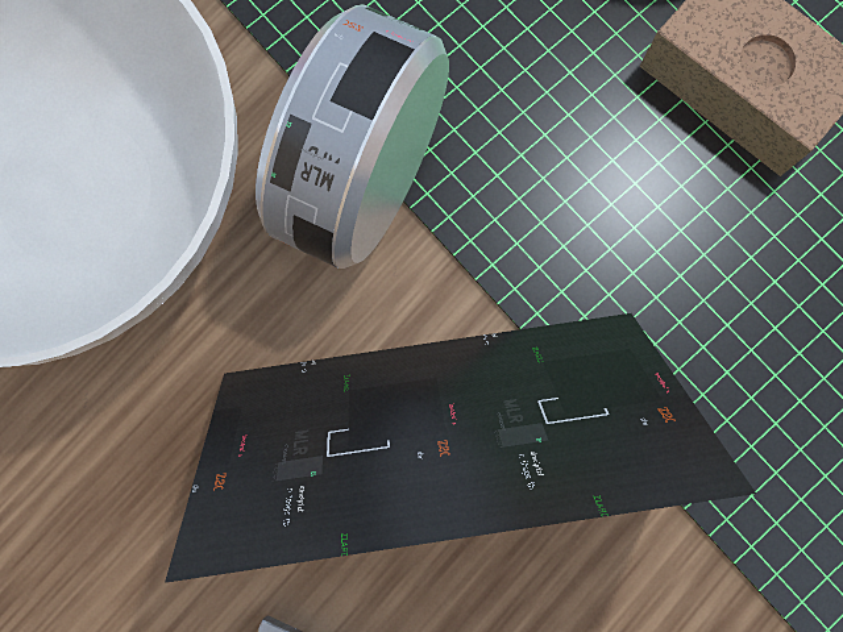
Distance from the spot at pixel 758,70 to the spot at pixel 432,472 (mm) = 195
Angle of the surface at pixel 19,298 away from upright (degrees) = 52
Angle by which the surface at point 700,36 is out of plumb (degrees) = 90
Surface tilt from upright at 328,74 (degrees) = 86
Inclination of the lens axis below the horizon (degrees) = 80
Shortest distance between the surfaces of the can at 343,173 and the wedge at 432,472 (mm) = 36
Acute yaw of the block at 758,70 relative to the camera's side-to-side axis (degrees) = 41
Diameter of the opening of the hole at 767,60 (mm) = 21
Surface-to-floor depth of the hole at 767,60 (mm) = 4
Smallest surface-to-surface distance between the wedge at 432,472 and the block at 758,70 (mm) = 81
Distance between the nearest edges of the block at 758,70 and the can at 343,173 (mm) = 82
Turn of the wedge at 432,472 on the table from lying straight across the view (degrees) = 8
